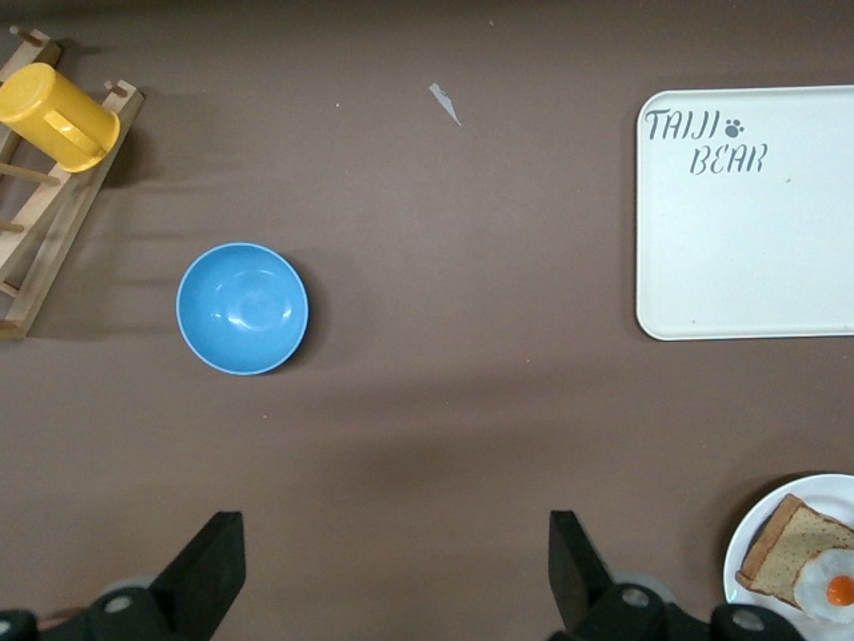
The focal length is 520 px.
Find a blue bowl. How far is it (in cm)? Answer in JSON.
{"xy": [242, 309], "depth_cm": 56.0}
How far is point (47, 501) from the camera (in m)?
0.592
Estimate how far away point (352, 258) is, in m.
0.565
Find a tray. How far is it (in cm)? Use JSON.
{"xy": [747, 214], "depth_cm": 55.5}
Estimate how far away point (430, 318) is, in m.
0.570
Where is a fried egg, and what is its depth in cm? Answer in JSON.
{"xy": [827, 586], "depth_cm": 54.9}
